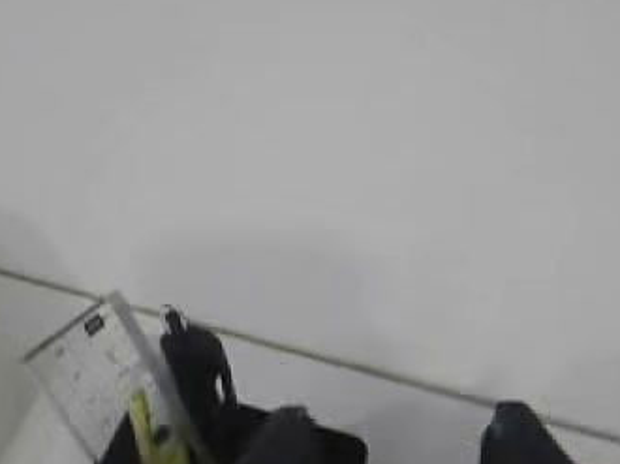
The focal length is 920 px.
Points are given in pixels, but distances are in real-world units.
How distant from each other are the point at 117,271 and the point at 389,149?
0.151m

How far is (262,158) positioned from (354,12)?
5.01 inches

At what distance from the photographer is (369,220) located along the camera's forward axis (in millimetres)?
456

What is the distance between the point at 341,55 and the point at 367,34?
24 mm

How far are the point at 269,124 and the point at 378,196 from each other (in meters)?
0.077

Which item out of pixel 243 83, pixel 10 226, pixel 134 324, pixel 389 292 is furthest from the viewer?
pixel 243 83

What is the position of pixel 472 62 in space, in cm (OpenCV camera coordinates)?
(9.3, -9.7, 52.4)

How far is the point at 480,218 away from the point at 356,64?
0.422 ft

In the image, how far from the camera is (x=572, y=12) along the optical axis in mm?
547

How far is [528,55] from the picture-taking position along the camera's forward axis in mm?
525

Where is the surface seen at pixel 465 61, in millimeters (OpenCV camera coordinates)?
(89, -98, 525)

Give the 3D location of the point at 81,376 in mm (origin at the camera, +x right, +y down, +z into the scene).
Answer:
(-59, 38, 249)

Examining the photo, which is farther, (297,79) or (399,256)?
(297,79)

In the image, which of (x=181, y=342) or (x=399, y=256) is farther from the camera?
(x=399, y=256)

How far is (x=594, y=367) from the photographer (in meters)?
0.399

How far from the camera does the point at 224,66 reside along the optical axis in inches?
20.82

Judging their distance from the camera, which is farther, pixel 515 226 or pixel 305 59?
pixel 305 59

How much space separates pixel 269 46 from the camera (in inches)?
21.21

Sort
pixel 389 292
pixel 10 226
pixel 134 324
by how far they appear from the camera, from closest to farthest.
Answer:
pixel 134 324 → pixel 389 292 → pixel 10 226

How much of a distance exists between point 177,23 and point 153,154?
104 millimetres

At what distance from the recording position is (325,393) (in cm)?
39.9

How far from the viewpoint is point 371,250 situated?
1.459ft

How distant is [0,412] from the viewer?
40.3 cm
